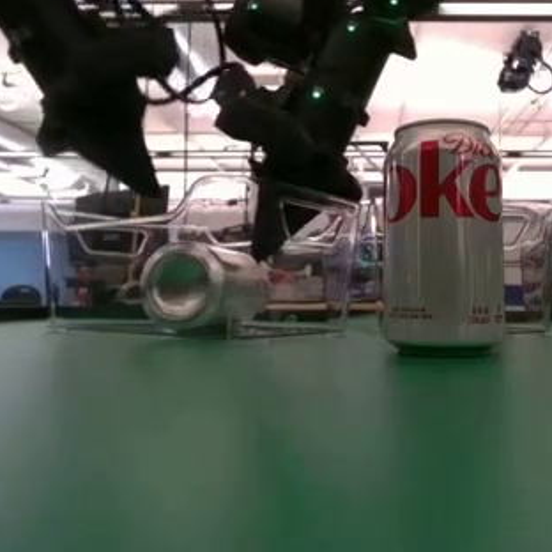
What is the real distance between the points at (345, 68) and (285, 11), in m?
0.07
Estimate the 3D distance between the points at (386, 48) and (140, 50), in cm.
18.7
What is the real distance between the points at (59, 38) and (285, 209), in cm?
20.1
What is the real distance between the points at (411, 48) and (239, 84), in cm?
13.8
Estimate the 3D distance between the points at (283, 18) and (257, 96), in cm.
6.7
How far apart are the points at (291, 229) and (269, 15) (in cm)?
17.2
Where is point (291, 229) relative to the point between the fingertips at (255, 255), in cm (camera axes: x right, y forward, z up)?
2.8, 0.1, 2.1
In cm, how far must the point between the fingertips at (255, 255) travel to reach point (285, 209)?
4.9
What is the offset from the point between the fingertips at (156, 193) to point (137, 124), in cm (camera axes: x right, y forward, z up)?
-0.8, -2.1, 5.1
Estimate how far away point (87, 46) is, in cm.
36.0
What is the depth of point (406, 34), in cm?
45.0
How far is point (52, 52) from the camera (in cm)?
41.1
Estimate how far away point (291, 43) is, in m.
0.46
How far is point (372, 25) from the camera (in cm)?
44.9
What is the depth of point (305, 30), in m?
0.47
